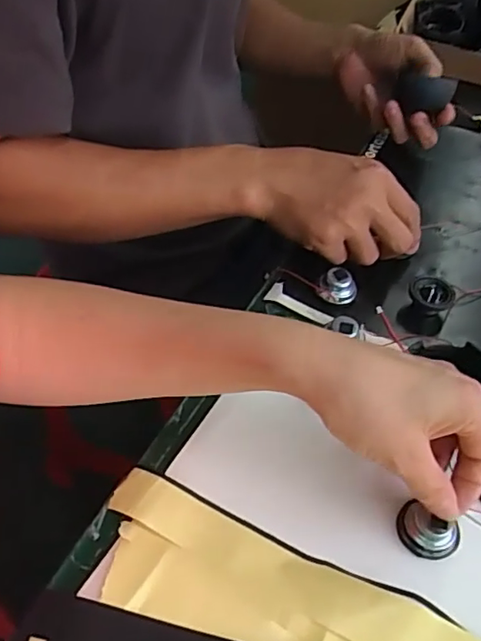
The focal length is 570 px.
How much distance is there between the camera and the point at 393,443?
0.28m

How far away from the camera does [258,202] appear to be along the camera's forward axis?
0.46 metres

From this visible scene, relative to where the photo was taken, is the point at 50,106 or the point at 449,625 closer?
the point at 449,625

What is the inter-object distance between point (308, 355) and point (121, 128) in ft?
1.24

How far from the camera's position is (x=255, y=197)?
45.8 cm

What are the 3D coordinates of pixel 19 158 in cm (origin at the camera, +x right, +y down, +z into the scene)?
(-16.6, -12.1, 43.6)

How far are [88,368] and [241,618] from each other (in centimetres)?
16.3

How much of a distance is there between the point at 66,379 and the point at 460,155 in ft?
1.74

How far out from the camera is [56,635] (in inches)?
11.47

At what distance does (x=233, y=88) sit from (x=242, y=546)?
545 millimetres

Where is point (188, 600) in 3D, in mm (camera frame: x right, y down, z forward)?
(-28, 153, 305)

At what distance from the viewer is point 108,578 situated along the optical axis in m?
0.31

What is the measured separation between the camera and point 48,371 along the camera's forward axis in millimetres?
342

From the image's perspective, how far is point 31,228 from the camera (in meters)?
0.47

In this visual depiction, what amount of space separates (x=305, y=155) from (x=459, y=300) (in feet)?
0.59

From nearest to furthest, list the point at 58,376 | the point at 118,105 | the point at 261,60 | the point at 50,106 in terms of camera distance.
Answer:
the point at 58,376
the point at 50,106
the point at 118,105
the point at 261,60

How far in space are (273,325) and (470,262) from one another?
1.064ft

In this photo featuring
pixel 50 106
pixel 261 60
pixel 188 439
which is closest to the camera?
pixel 188 439

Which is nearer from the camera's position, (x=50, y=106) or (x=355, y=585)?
(x=355, y=585)

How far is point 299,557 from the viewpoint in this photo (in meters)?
0.33

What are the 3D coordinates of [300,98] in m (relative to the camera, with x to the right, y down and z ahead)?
(0.082, -0.299, 0.774)

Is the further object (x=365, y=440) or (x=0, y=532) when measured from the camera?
(x=0, y=532)

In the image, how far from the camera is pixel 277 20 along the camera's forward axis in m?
0.75
